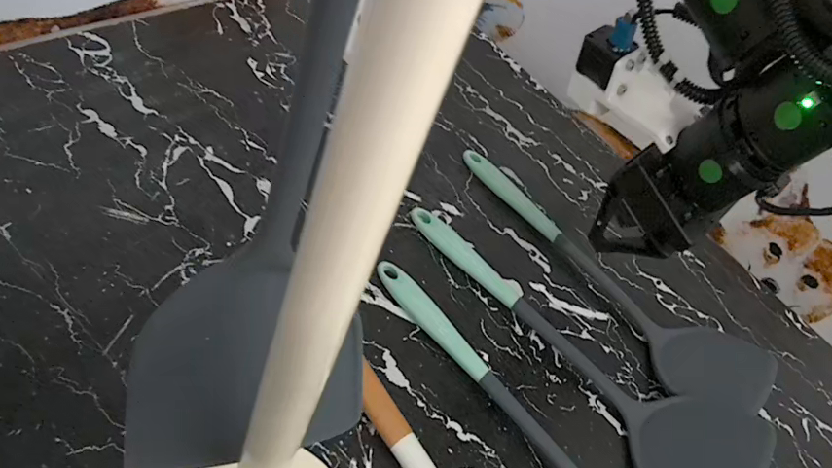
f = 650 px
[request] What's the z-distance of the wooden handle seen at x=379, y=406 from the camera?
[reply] 0.398 m.
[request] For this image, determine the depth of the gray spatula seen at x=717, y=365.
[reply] 0.546 m.
